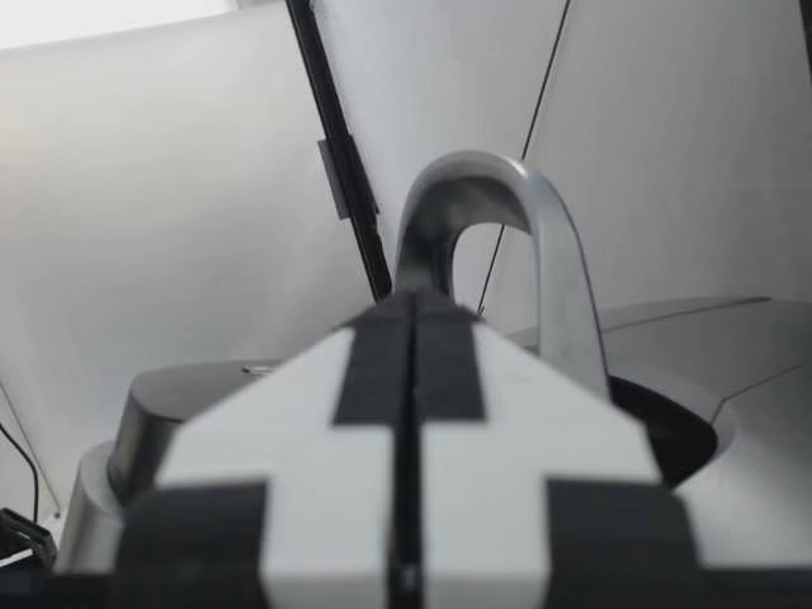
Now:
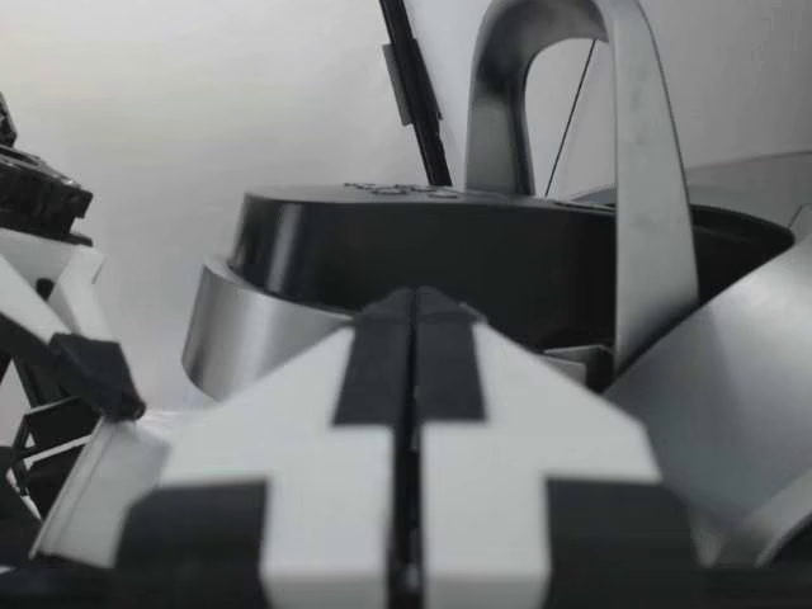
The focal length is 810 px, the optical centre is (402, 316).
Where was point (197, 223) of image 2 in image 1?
[129, 317]
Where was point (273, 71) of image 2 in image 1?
[207, 165]
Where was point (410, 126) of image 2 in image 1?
[347, 220]
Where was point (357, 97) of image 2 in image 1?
[293, 190]
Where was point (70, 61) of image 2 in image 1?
out of view
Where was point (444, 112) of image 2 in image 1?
[381, 207]
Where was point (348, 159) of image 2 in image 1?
[285, 252]
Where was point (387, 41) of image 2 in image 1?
[323, 137]
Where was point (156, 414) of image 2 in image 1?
hidden
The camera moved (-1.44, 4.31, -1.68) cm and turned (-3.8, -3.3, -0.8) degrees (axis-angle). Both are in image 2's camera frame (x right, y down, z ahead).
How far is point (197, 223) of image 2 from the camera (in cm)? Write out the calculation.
Same point in image 1: (129, 317)
Lens distortion: small
Corrected for the turn = (129, 317) rotated by (3.8, 3.3, 0.8) degrees = (180, 260)
Shift in y = 260 - 223 = 37 px
Pixels from centre = 260 - 316 = -56 px
Depth = (focal length · move down - pixels from centre · move ahead) / shift = (810 · 4.31 - (-56) · (-1.68)) / 37 = (3491.1 - 94.08) / 37 = 3397.02 / 37 = 91.8 cm
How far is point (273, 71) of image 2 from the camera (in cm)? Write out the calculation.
Same point in image 1: (207, 165)
Lens distortion: small
Corrected for the turn = (207, 165) rotated by (3.8, 3.3, 0.8) degrees = (256, 108)
Shift in y = 108 - 71 = 37 px
Pixels from centre = 108 - 316 = -208 px
Depth = (focal length · move down - pixels from centre · move ahead) / shift = (810 · 4.31 - (-208) · (-1.68)) / 37 = (3491.1 - 349.44) / 37 = 3141.66 / 37 = 84.9 cm
